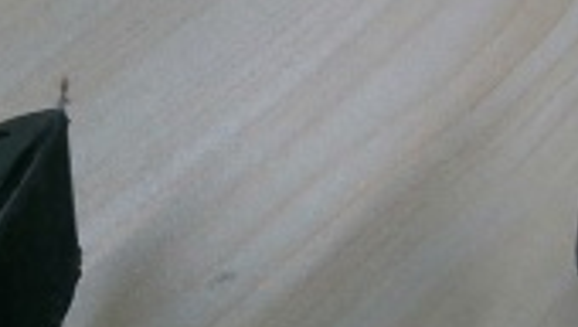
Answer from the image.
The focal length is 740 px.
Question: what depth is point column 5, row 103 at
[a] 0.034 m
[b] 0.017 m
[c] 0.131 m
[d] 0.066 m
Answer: c

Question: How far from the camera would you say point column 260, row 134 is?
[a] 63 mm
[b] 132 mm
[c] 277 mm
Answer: b

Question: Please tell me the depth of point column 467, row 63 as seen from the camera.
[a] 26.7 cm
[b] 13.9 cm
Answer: b

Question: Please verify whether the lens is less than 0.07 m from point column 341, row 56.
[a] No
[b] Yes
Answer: a

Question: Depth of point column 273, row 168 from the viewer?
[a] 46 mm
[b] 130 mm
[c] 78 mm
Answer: b

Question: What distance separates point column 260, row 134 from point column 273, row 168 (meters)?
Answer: 0.007 m

